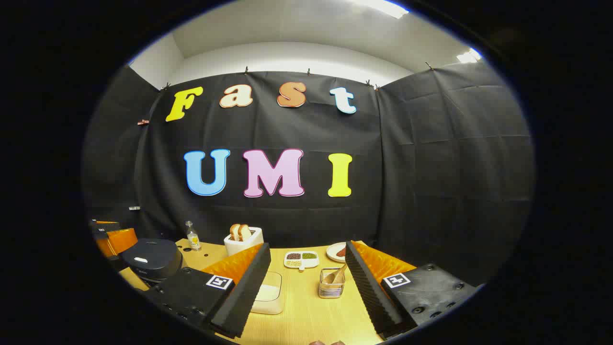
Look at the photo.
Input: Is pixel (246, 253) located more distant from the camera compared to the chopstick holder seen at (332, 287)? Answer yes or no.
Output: no
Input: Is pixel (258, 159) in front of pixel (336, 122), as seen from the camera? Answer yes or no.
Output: yes
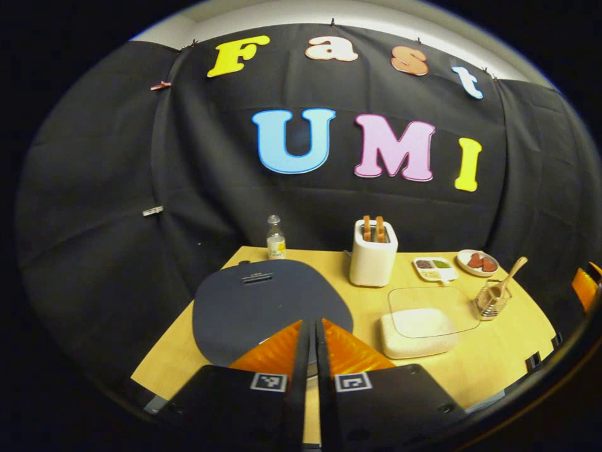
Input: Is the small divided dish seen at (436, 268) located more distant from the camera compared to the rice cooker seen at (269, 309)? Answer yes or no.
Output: yes
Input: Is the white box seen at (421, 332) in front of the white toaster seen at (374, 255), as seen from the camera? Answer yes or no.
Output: yes
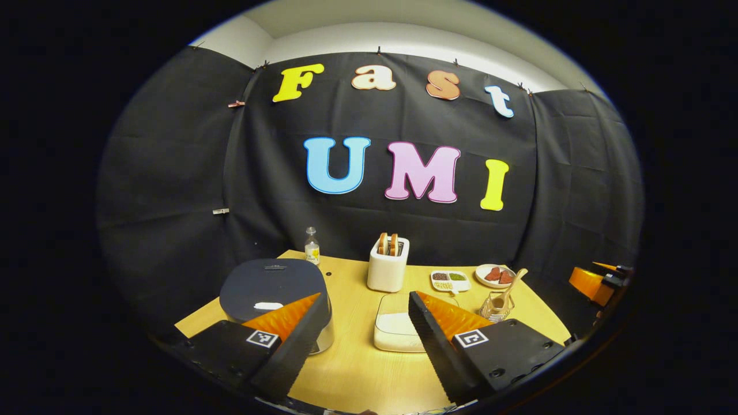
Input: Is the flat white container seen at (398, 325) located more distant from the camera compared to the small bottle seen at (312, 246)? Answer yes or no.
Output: no
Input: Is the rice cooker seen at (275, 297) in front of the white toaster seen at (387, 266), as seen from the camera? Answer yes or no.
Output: yes
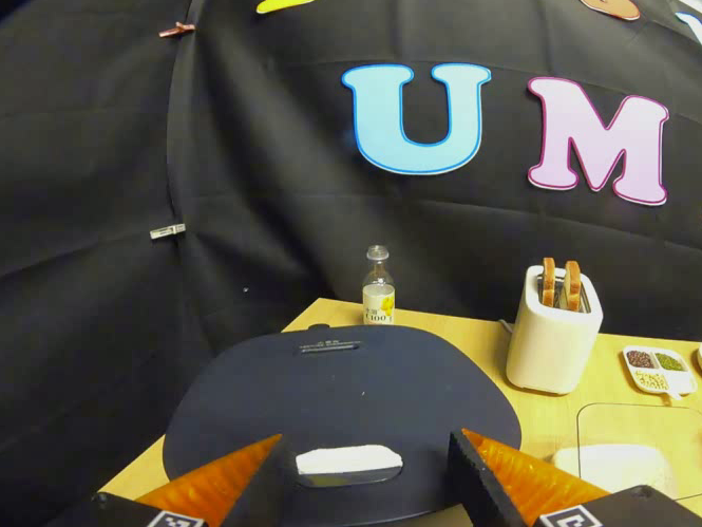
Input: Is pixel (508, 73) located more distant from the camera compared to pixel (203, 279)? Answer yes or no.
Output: no
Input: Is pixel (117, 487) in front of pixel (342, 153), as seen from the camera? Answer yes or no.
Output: yes
